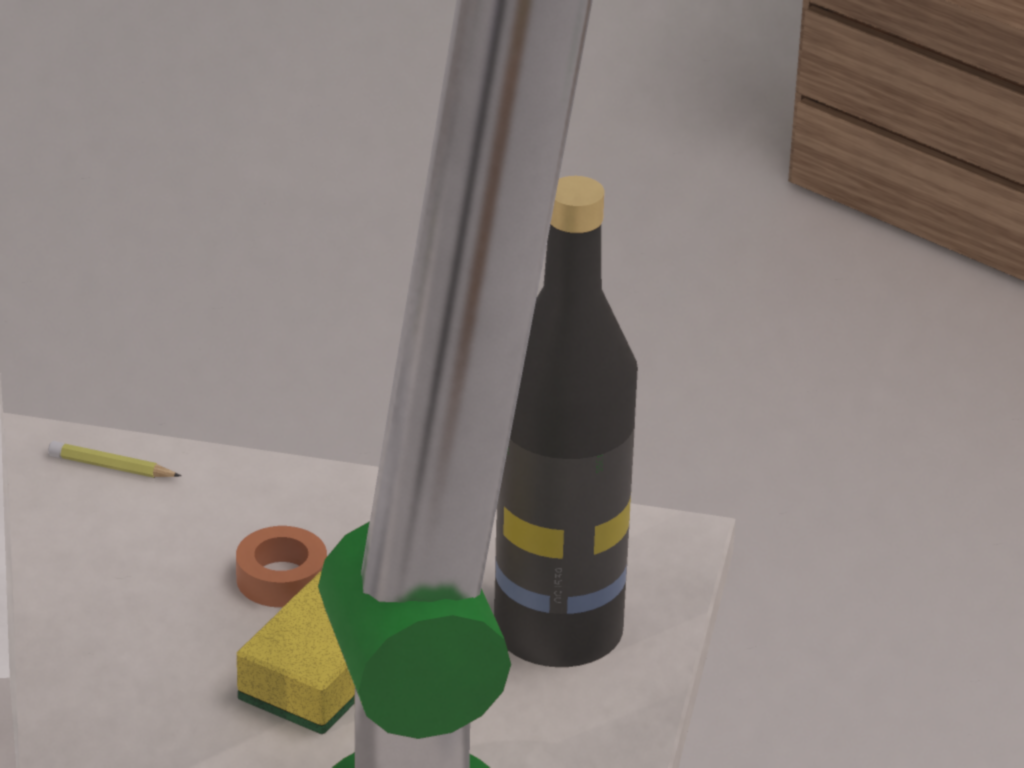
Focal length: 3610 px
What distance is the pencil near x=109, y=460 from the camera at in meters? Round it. 2.2
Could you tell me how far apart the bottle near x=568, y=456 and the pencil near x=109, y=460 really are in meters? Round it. 0.4
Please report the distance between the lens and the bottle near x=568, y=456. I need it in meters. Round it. 2.0
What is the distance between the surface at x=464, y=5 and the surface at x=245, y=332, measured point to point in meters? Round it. 1.9
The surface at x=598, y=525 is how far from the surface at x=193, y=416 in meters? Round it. 1.4
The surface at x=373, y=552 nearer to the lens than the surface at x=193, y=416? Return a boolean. True
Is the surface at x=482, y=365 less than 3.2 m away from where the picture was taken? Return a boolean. True
